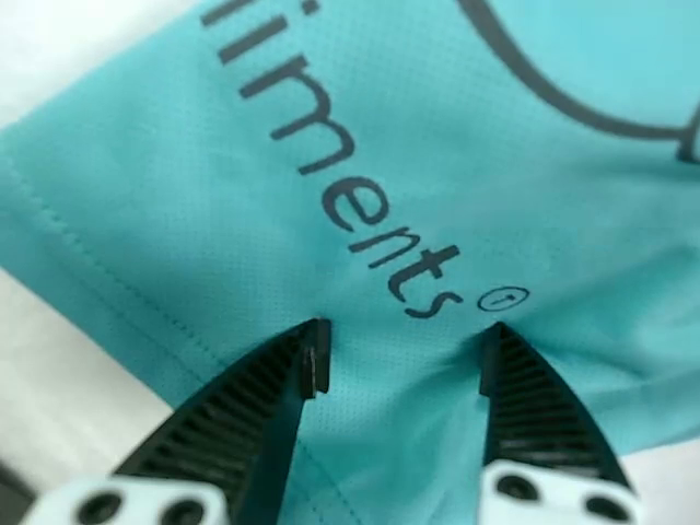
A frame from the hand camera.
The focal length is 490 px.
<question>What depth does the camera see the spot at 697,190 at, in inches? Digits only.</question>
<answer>4.0</answer>
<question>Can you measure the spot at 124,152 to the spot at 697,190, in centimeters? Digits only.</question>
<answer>11.5</answer>
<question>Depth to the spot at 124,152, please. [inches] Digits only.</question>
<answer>3.7</answer>
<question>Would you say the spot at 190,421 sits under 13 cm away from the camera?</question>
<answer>yes</answer>
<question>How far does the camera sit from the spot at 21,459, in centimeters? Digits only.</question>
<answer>13.3</answer>
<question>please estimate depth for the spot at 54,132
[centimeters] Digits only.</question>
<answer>9.0</answer>
